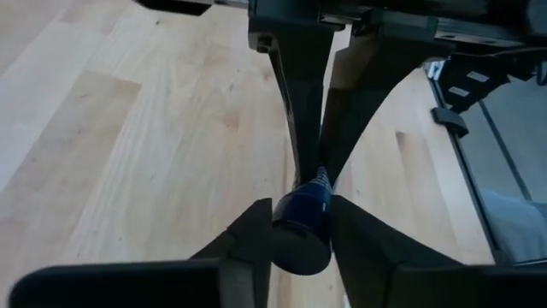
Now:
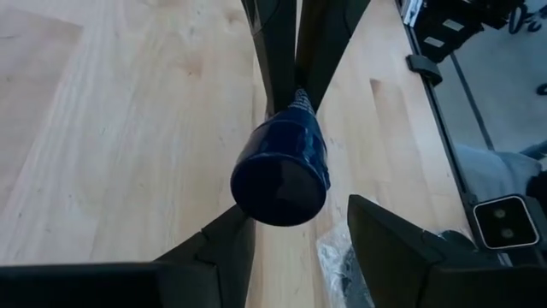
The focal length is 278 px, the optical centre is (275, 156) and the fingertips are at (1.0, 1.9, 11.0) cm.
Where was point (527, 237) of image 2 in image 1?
out of view
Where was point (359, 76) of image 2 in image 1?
[385, 128]
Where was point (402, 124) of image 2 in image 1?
[427, 174]
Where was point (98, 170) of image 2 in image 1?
[146, 214]
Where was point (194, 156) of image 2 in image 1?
[229, 204]
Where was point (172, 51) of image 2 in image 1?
[213, 106]
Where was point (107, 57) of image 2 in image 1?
[159, 112]
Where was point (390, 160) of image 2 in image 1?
[416, 211]
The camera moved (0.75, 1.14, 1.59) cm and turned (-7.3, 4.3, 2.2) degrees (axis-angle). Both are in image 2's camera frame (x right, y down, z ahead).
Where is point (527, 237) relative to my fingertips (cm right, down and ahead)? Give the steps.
Same point in image 1: out of view, so can't triangulate
Depth by eye ≈ 23.5 cm
Right of the camera ≈ 21.6 cm
Down from the camera ≈ 6.9 cm
From the fingertips = (right, down, depth) − fingertips = (21.6, 6.9, 23.5) − (1.0, 1.9, 11.0) = (20.6, 5.0, 12.5) cm
Between the fingers? no
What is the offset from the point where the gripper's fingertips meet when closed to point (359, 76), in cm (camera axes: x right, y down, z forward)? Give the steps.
Same point in image 1: (385, 128)
Lens distortion: small
Corrected for the turn = (385, 128) rotated by (7.3, -4.3, -2.2) degrees = (362, 89)
Disparity in y = 89 − 76 = 13 px
Pixels from centre = 89 − 156 = -67 px
Depth = (focal length × move down − pixels from centre × move ahead) ÷ disparity = (278 × 1.14 − (-67) × 1.59) ÷ 13 = (316.92 − (-106.53)) ÷ 13 = 423.45 ÷ 13 = 32.6 cm
Right of the camera = (x − centre x) × depth ÷ focal length = (359 − 275) × 32.6 ÷ 278 = 9.9 cm
Down from the camera = (y − centre y) × depth ÷ focal length = (76 − 156) × 32.6 ÷ 278 = -9.4 cm
From the fingertips = (right, down, depth) − fingertips = (9.9, -9.4, 32.6) − (1.0, 1.9, 11.0) = (8.9, -11.3, 21.6) cm
Between the fingers? no
